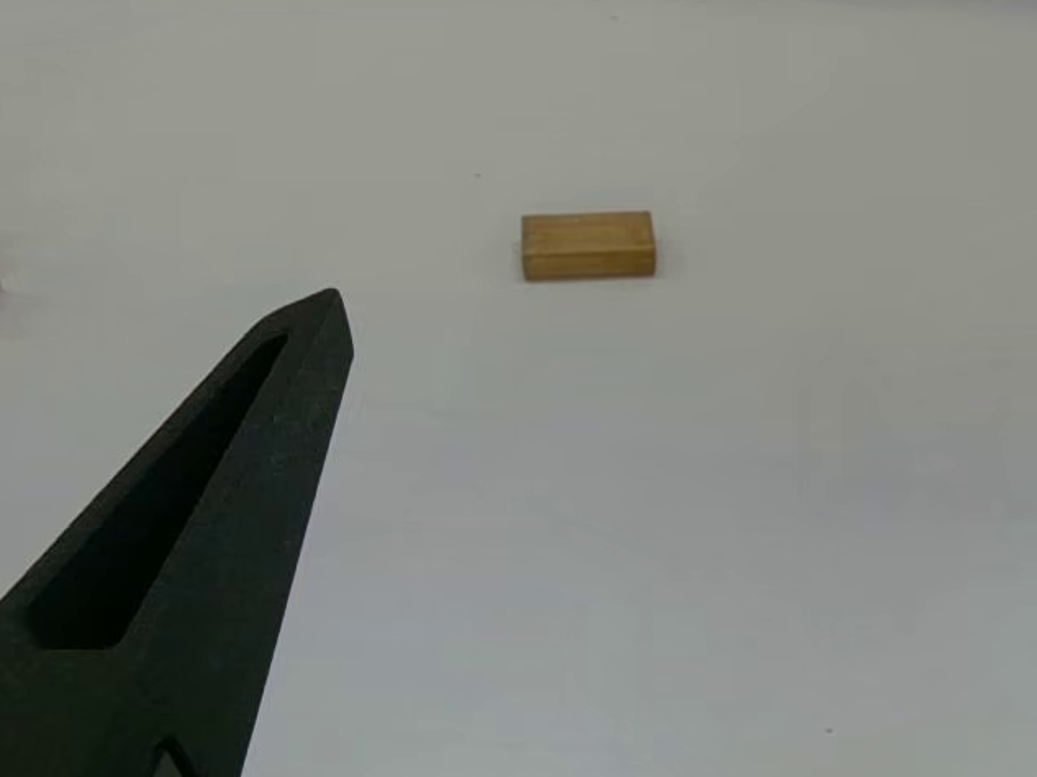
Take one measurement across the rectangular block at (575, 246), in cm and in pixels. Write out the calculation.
Physical size ≈ 5.8 cm
Endpoints: (519, 249), (655, 244)
Size in the image = sqrt((655 - 519)^2 + (249 - 244)^2) = 136 px
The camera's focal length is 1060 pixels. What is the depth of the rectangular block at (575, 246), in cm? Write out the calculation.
Depth = focal length * physical size / size in the image = 1060 * 5.8 / 136 = 45.2 cm
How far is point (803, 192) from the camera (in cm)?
50.0
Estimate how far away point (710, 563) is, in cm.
35.0
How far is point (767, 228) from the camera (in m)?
0.481
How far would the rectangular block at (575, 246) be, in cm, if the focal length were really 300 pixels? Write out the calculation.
Depth = focal length * physical size / size in the image = 300 * 5.8 / 136 = 12.8 cm
